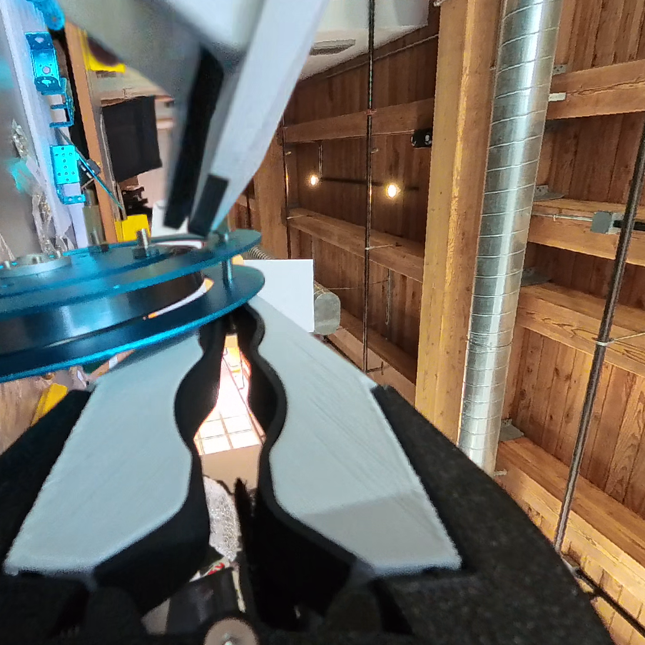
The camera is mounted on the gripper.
Input: Which is further off, the spot at (411, 515) or the spot at (424, 55)?
Output: Looks like the spot at (424, 55).
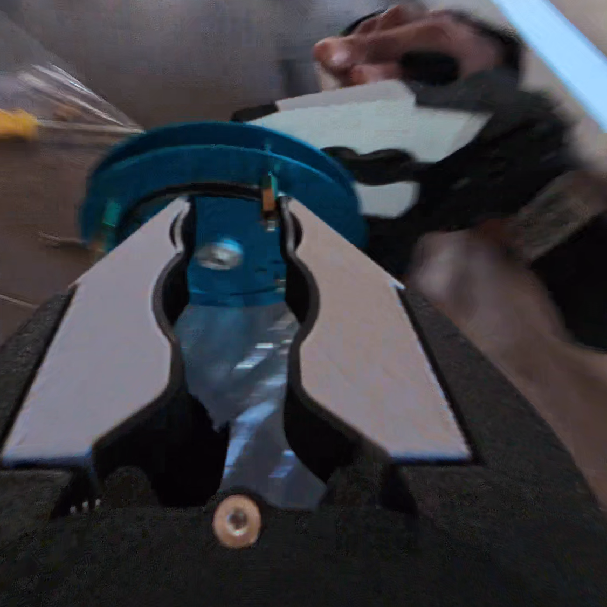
Input: Which is further off, the spot at (131, 437) or the spot at (181, 160)?
Output: Looks like the spot at (181, 160).
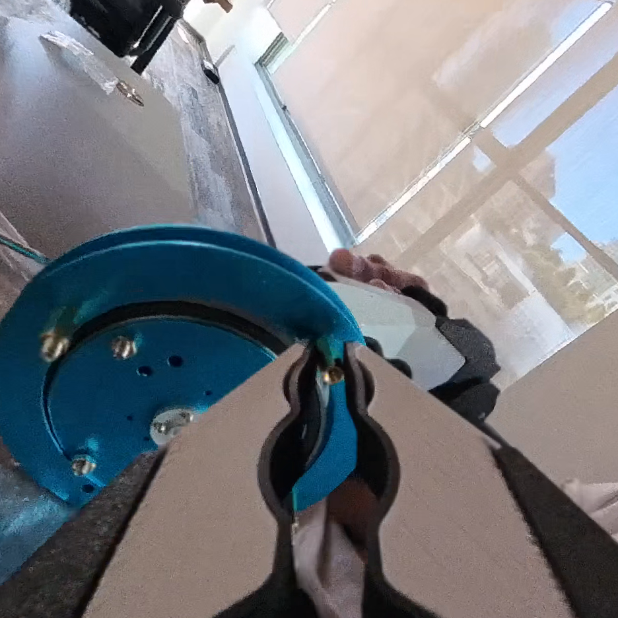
Input: Which is further off, the spot at (210, 448) or the spot at (412, 74)?
Output: Looks like the spot at (412, 74).
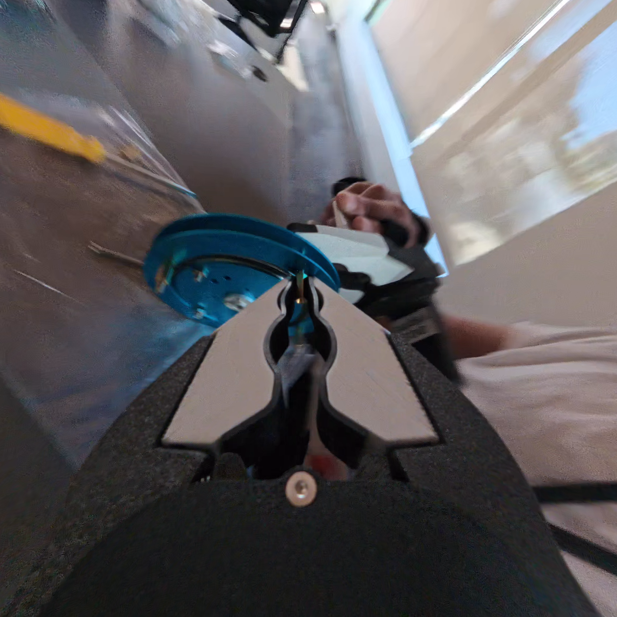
Input: Which is further off, the spot at (545, 182) or the spot at (204, 228)?
Output: Looks like the spot at (545, 182).
